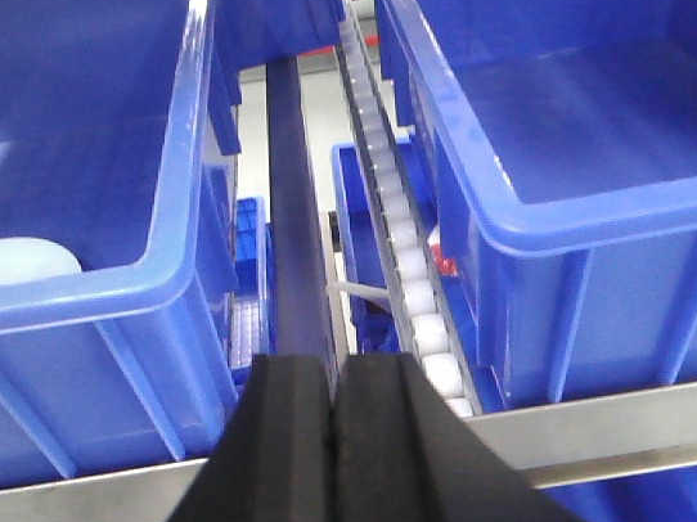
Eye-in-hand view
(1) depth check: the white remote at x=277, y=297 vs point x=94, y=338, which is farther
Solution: I don't see any white remote in this image.
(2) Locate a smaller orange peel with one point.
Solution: I can't tell, because I don't see any smaller orange peel.
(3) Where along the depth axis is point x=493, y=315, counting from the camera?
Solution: Maybe 36.7 cm.
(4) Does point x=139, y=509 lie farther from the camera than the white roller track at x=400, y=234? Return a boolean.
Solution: false
